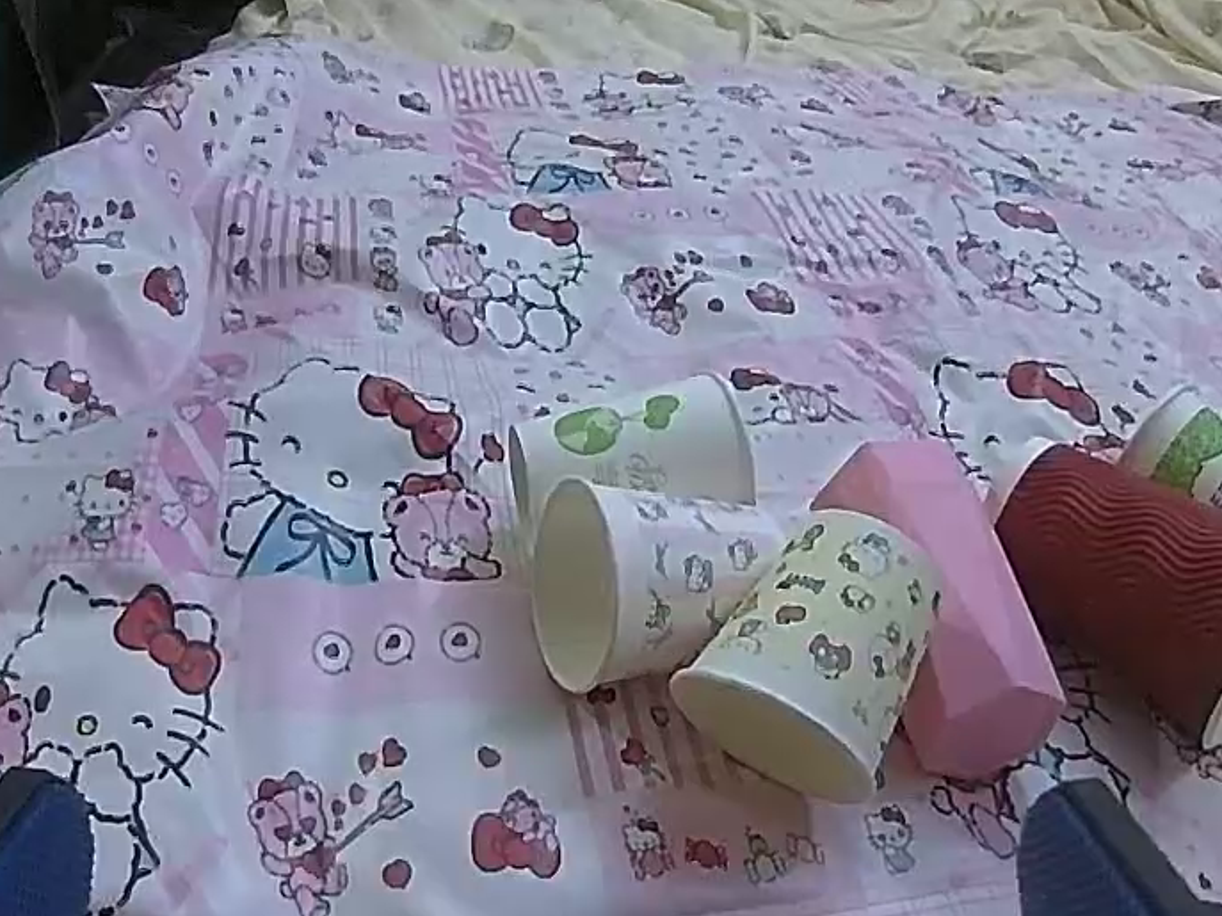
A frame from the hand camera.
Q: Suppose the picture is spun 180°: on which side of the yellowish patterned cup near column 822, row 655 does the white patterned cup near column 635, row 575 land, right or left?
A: right
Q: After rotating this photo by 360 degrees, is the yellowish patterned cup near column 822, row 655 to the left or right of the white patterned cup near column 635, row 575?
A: right
